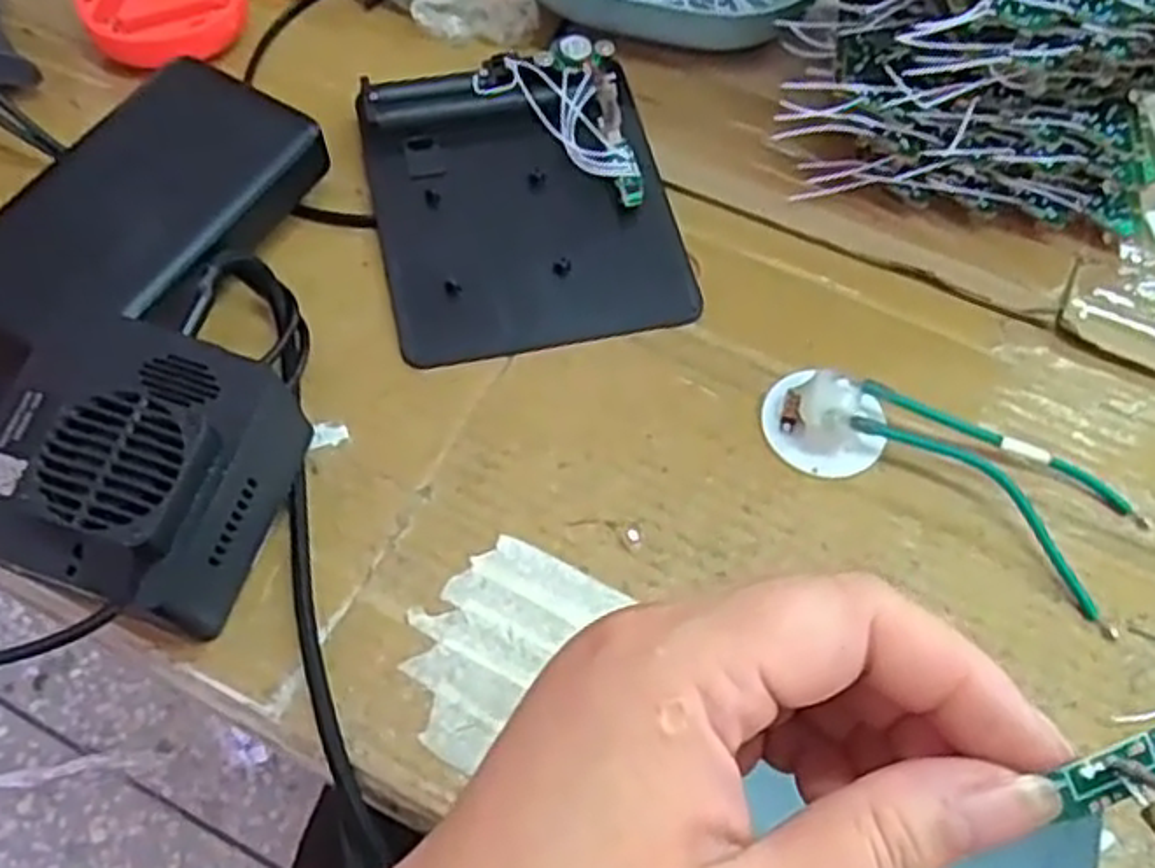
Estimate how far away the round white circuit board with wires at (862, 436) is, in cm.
34.6
